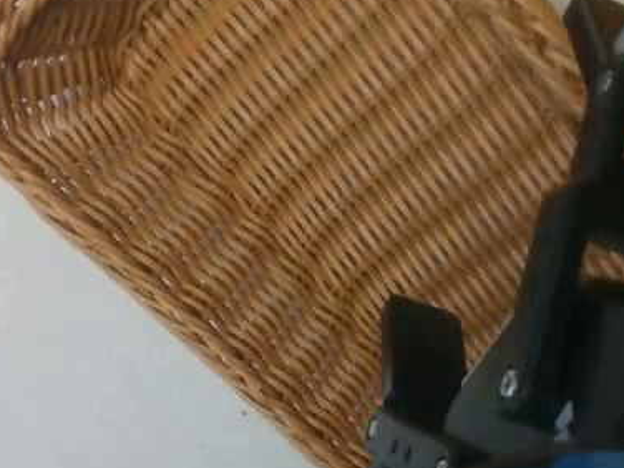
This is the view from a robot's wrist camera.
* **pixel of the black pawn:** black pawn not visible
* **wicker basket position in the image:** column 82, row 145
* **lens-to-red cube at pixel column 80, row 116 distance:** not visible
